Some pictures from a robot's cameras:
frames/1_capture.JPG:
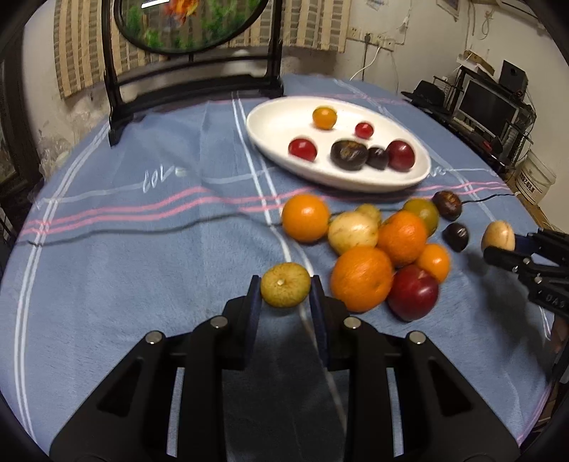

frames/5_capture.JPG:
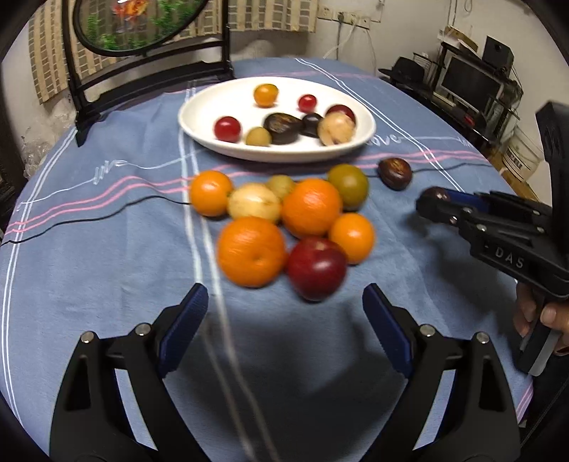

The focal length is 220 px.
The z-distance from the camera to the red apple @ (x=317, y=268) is 11.8 cm.
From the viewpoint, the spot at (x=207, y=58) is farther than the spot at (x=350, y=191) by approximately 59.9 cm.
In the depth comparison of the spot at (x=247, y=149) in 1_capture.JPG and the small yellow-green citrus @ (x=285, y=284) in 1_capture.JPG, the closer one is the small yellow-green citrus @ (x=285, y=284) in 1_capture.JPG.
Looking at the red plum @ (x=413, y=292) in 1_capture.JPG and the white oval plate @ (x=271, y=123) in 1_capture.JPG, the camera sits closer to the red plum.
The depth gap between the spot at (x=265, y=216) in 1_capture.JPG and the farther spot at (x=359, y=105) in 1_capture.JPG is 20.9 cm.
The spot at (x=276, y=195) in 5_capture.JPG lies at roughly 15.7 cm from the camera.
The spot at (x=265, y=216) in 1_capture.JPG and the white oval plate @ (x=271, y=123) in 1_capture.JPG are 16.9 cm apart.
